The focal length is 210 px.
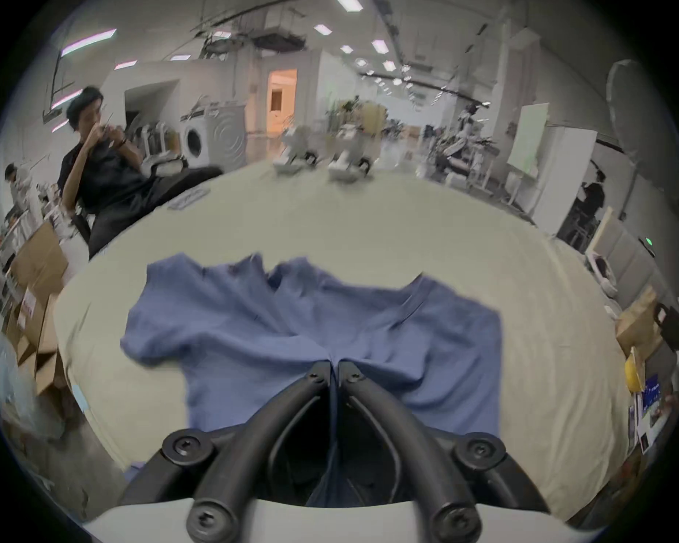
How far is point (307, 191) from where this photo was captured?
1.818 ft

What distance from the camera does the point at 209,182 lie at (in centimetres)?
60.5

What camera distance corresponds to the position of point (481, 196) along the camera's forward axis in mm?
2802

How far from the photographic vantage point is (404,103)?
4.732 meters

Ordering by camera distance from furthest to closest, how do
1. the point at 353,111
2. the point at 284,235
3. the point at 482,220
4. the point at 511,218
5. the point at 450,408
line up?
the point at 353,111 > the point at 511,218 > the point at 482,220 > the point at 284,235 > the point at 450,408

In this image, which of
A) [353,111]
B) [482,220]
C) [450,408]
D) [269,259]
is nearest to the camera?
[450,408]

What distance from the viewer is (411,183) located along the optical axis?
0.761m

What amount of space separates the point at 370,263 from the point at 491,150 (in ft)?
14.075

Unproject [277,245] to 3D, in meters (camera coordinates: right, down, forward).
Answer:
(-0.109, -0.045, 0.352)

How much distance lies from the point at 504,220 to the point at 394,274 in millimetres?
700

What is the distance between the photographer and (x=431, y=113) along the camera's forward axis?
462.7 cm

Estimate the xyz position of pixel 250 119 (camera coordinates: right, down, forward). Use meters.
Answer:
(-2.892, -5.023, 5.239)

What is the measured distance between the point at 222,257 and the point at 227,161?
2.220m

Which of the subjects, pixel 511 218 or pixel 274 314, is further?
pixel 511 218

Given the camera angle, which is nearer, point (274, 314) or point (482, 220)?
point (274, 314)

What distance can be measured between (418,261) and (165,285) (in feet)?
1.328

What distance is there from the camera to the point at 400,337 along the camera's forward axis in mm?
222

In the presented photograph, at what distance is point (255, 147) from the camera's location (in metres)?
3.962

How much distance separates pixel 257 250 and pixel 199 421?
0.271 meters

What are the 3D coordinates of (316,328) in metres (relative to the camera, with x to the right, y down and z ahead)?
(-0.026, 0.064, 0.224)

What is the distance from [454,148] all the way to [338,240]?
13.619 feet

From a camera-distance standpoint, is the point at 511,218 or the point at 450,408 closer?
the point at 450,408

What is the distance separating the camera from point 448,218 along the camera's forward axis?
54.1 cm
